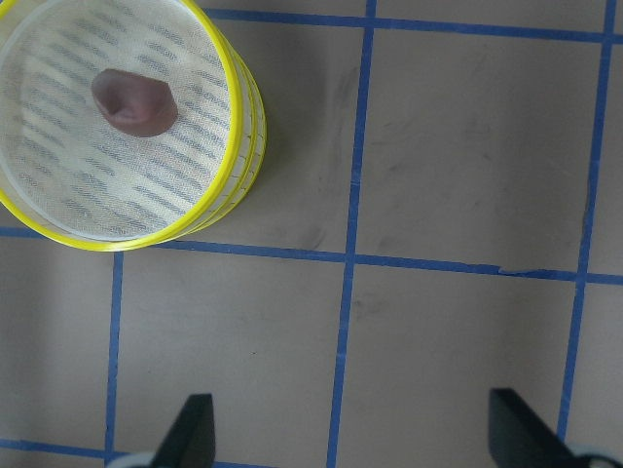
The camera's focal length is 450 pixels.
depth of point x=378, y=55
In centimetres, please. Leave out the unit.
45.2
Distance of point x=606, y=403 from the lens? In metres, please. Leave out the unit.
0.468
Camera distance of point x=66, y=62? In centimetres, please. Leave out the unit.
37.7
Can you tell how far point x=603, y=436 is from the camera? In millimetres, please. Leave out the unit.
471
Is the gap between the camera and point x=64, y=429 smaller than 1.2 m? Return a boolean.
true
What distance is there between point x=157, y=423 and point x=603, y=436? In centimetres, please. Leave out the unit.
47.7
